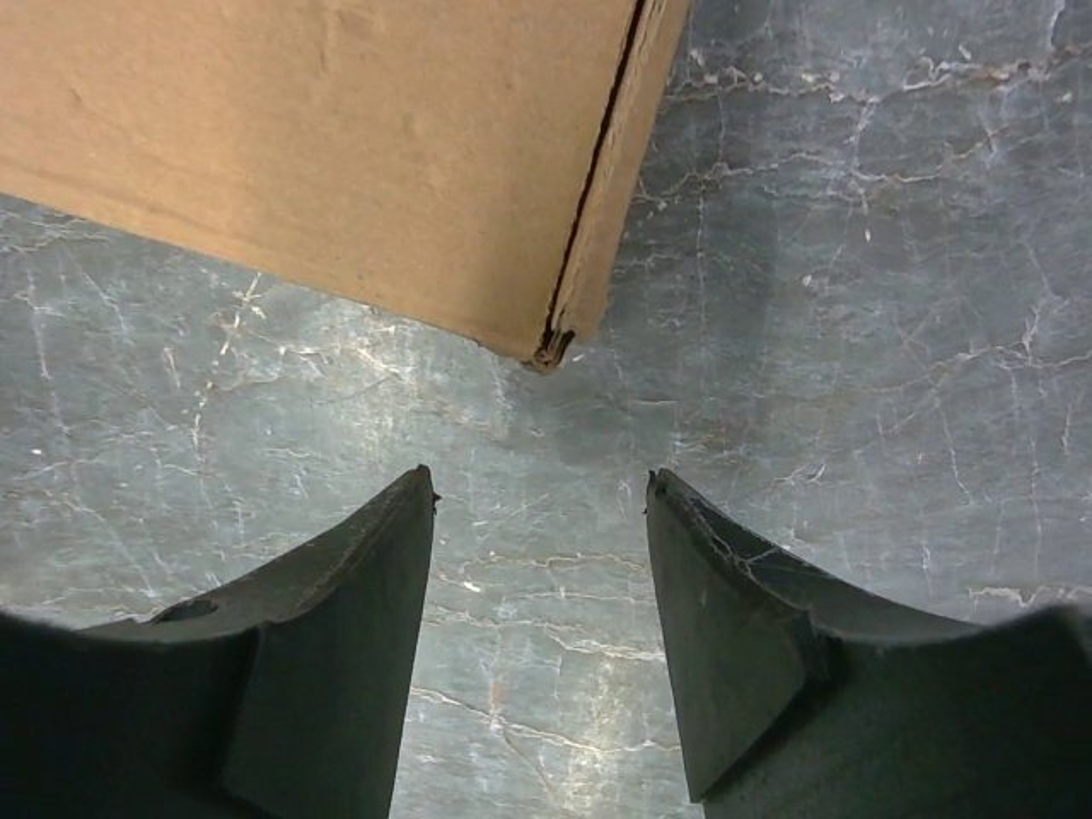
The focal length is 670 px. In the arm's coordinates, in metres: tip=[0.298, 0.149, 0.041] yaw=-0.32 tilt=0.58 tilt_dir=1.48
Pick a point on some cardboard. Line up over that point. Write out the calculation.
Cardboard: at (427, 161)
Going straight down, the gripper lands at: (555, 438)
Offset right in the image ≈ -0.011 m
Offset up in the image ≈ 0.067 m
Image right, in the arm's axes = (cos(yaw), sin(yaw)) = (cos(-0.32), sin(-0.32)) = (0.949, -0.315)
Image up, in the arm's axes = (-sin(yaw), cos(yaw)) = (0.315, 0.949)
Move = offset right × image right + offset up × image up = -0.011 × (0.949, -0.315) + 0.067 × (0.315, 0.949) = (0.011, 0.067) m
Goal = tip + move = (0.298, 0.149) + (0.011, 0.067) = (0.309, 0.216) m
Distance to move = √(0.011² + 0.067²) = 0.068 m
Lined up before the move (within 0.02 m)? 0.068 ≥ 0.02, so no
